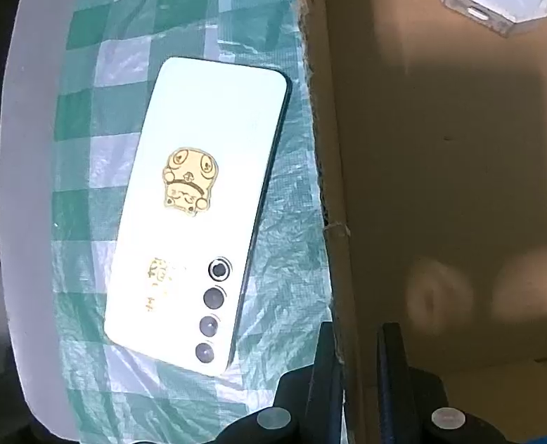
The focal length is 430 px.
[request] What is the depth value of the white phone at <201, 206> (mm)? Leave out the unit.
[reply] 220
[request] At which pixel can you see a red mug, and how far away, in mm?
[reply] not found
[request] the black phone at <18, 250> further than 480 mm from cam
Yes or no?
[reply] black phone not visible
